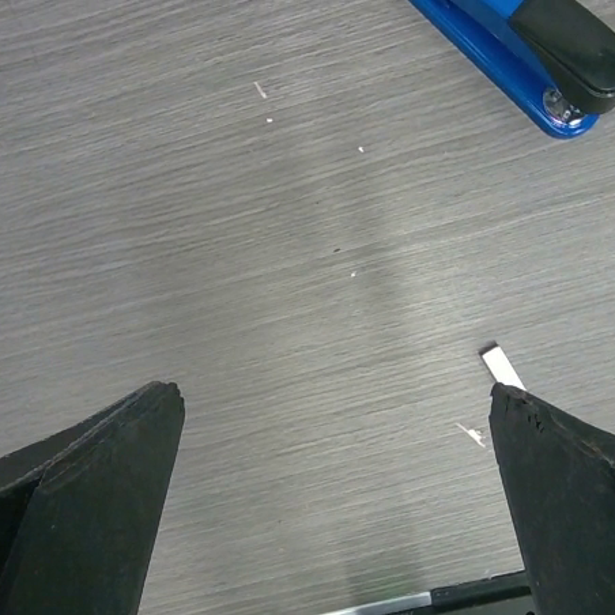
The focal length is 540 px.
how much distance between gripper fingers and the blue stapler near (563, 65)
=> About 0.201 metres
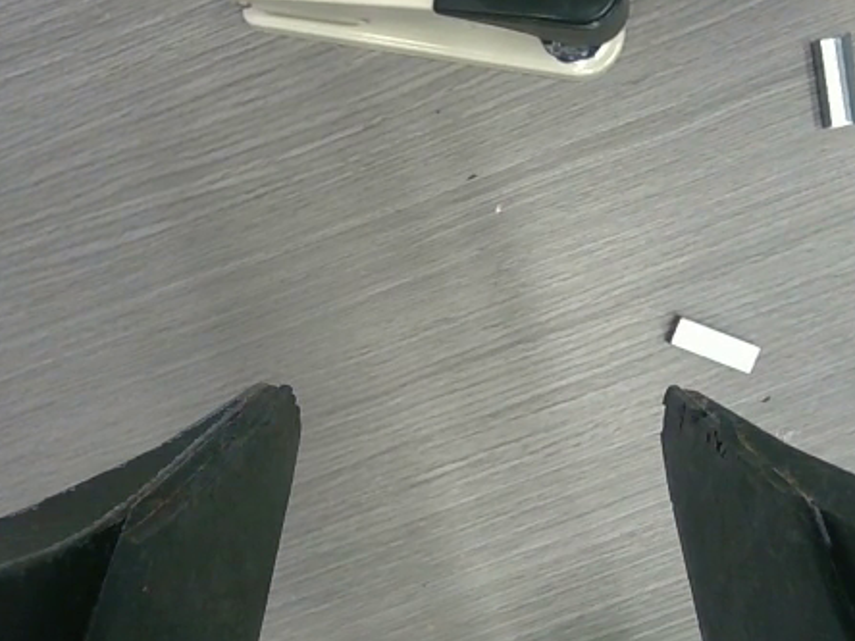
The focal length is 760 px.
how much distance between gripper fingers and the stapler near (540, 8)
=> About 0.156 metres
